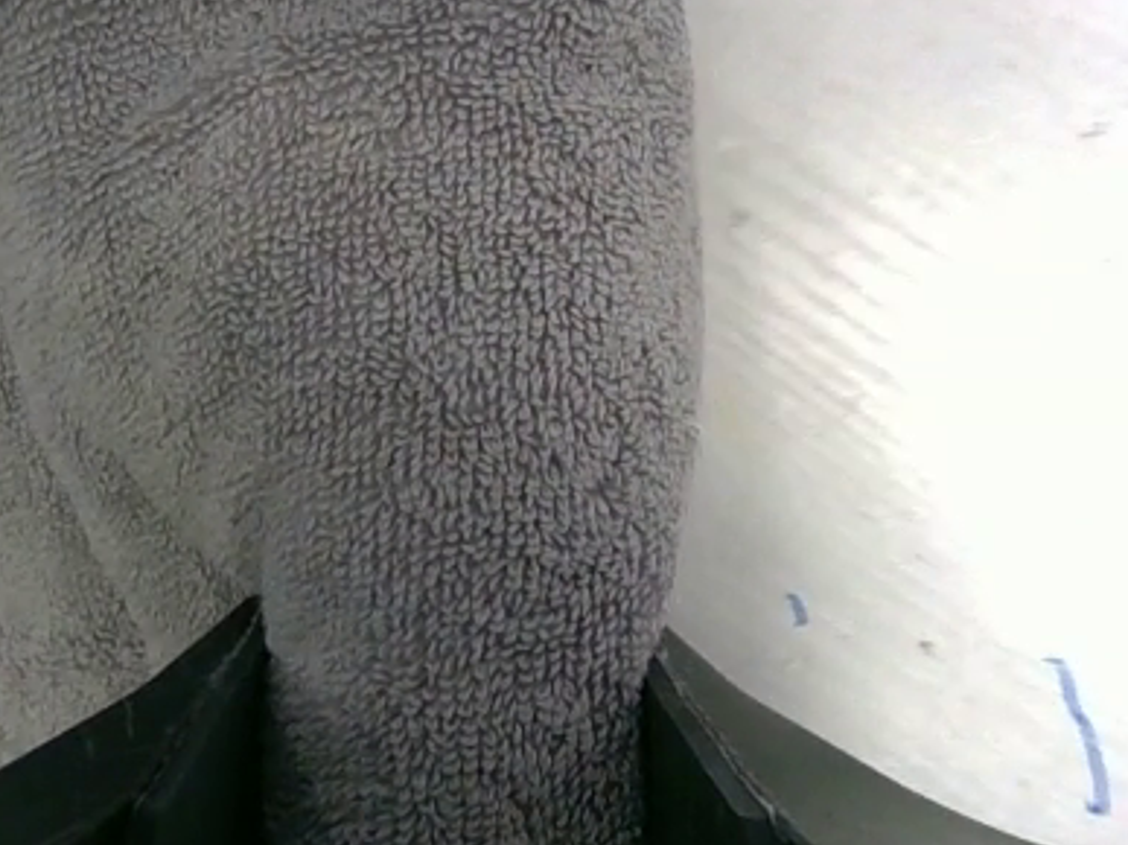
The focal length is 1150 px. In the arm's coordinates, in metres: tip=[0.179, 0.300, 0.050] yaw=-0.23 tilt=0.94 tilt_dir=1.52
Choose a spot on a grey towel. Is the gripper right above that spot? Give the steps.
Grey towel: at (301, 94)
Going straight down, the gripper lands at: (447, 628)
Error right in the picture: about -0.010 m
Error up in the picture: about 0.061 m
Picture right, in the arm's axes = (cos(yaw), sin(yaw)) = (cos(-0.23), sin(-0.23)) = (0.974, -0.228)
Picture up, in the arm's axes = (-sin(yaw), cos(yaw)) = (0.228, 0.974)
Move = error right * picture right + error up * picture up = -0.010 * (0.974, -0.228) + 0.061 * (0.228, 0.974) = (0.004, 0.062) m
New position = tip + move = (0.179, 0.300) + (0.004, 0.062) = (0.183, 0.362) m
Distance to move = sqrt(0.004^2 + 0.062^2) = 0.062 m
Lined up (within 0.02 m)? 0.062 >= 0.02, so no
